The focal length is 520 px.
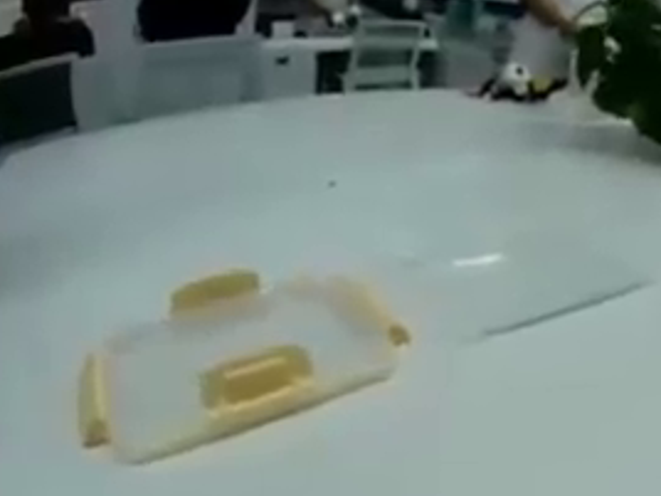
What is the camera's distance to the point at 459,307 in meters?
0.355

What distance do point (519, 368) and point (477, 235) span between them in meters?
0.194

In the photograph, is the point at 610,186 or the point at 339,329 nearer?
the point at 339,329

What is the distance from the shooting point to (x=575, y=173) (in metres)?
0.640

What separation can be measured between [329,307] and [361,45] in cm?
287.9

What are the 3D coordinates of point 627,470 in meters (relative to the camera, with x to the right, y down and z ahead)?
(0.140, 0.109, 0.208)

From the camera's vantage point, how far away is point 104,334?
35.5cm

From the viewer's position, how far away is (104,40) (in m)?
3.872

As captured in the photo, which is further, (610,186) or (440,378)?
(610,186)

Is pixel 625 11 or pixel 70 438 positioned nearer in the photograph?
pixel 70 438

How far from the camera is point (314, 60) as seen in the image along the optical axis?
9.676 feet

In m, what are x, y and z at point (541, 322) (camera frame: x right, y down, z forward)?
(0.143, 0.050, 0.333)

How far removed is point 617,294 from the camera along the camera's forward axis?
36.0cm

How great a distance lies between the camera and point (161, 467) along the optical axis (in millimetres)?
242

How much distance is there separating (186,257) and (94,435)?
0.213 metres

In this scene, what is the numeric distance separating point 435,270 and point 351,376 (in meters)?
0.147

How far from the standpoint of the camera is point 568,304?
1.144ft

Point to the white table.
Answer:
(529, 462)
